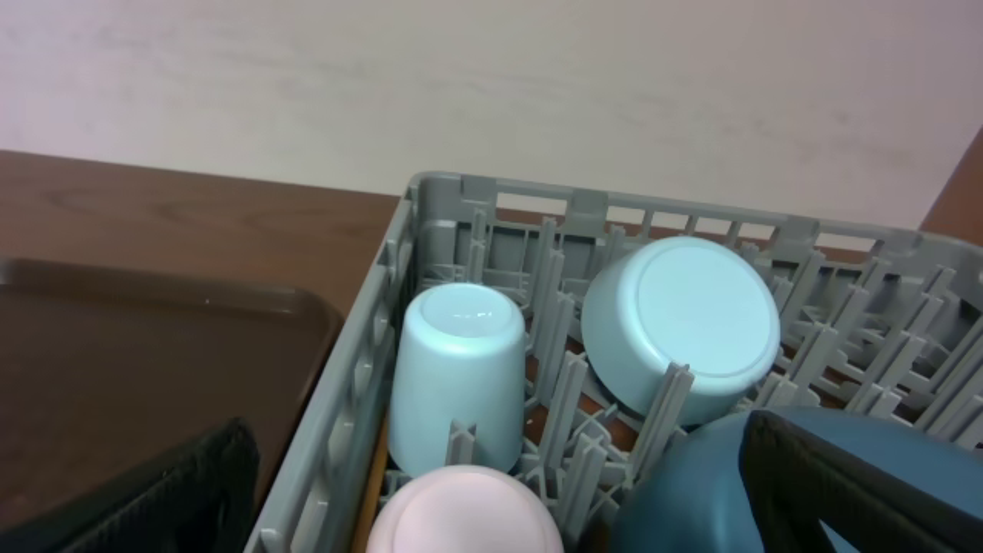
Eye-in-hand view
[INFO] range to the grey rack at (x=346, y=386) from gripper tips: 13.0 cm.
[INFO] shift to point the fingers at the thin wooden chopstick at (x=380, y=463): Left by 5.6 cm; down by 12.6 cm.
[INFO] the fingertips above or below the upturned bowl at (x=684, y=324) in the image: Below.
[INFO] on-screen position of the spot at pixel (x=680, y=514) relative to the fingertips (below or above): Below.
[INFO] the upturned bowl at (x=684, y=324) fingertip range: 21.5 cm.
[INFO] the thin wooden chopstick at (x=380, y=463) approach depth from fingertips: 12.3 cm.
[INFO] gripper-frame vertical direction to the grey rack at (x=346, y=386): Down.
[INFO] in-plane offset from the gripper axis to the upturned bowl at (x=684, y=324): Right by 10.9 cm; down by 7.1 cm.
